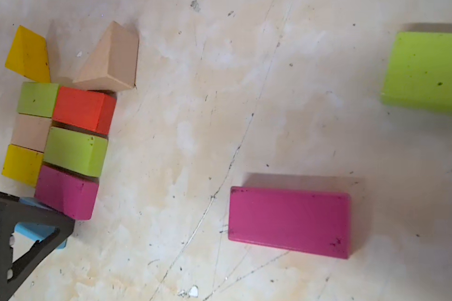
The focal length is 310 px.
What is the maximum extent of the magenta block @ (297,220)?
Approx. 5.9cm.

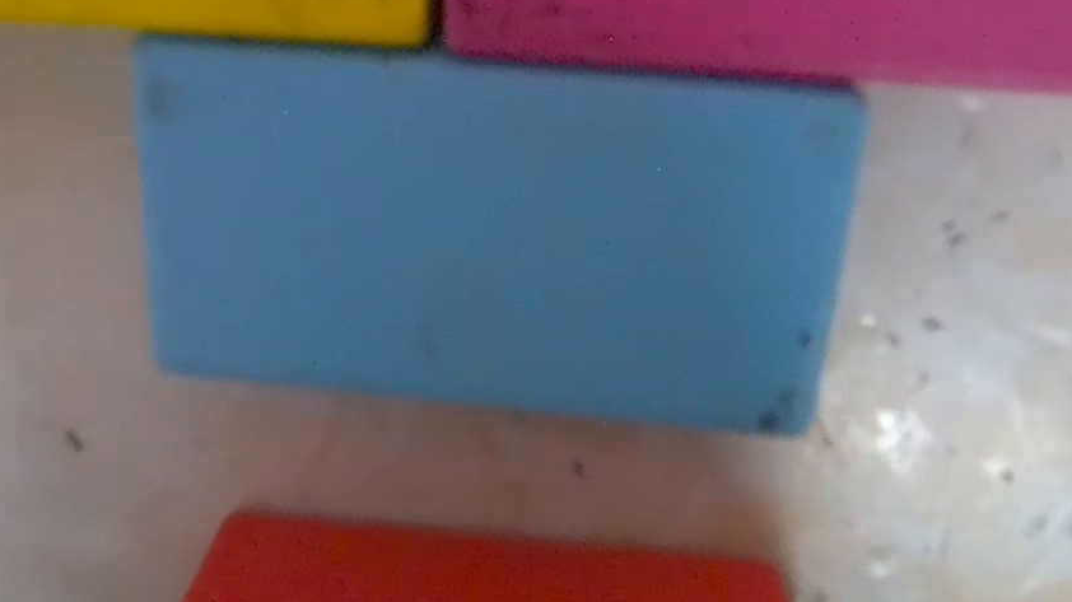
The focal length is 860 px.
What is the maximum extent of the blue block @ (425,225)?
Approx. 5.7cm.

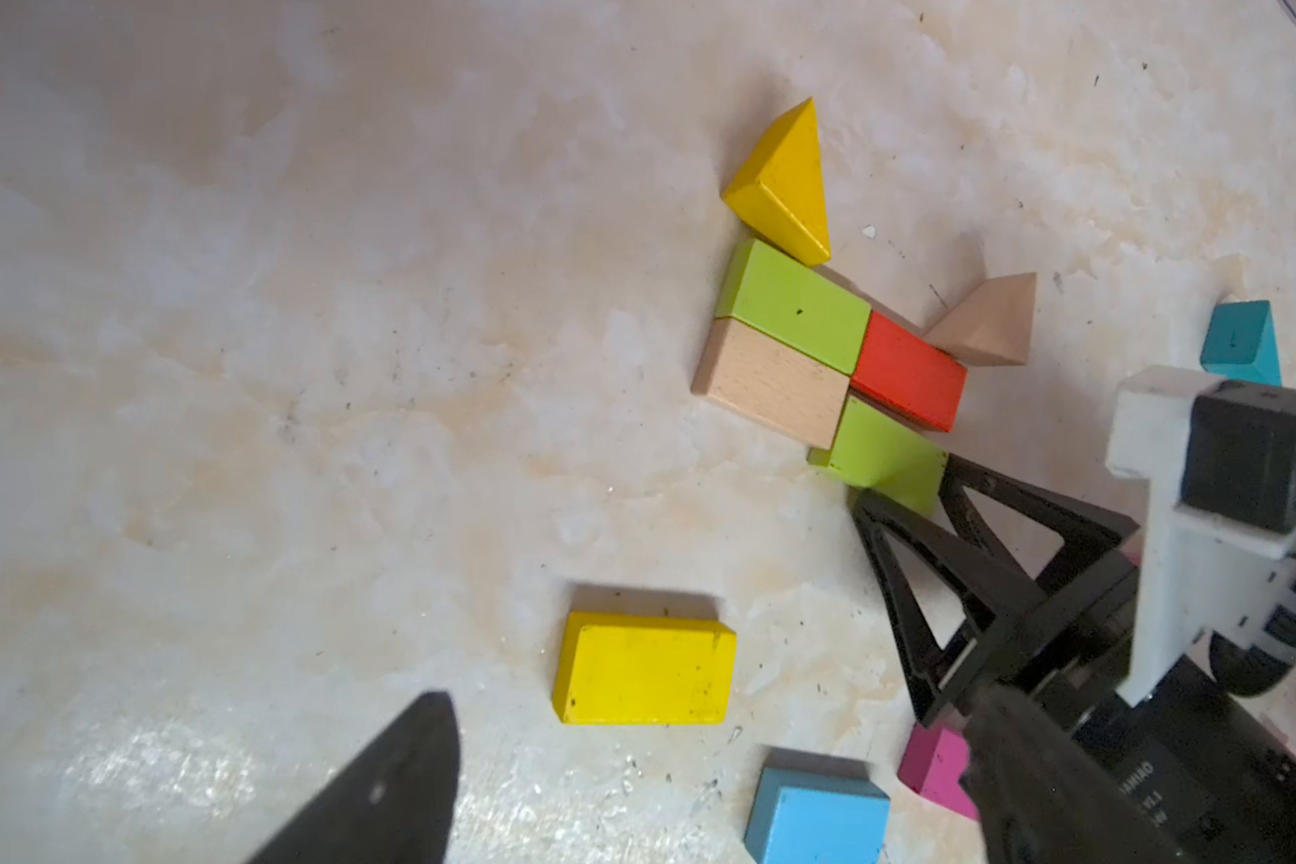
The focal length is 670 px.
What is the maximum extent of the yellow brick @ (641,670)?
Approx. 6.2cm.

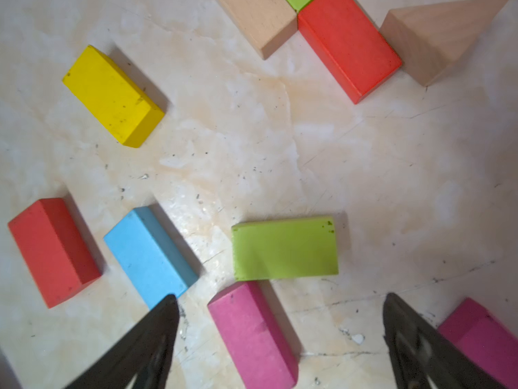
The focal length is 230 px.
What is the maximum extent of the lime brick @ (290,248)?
Approx. 5.9cm.

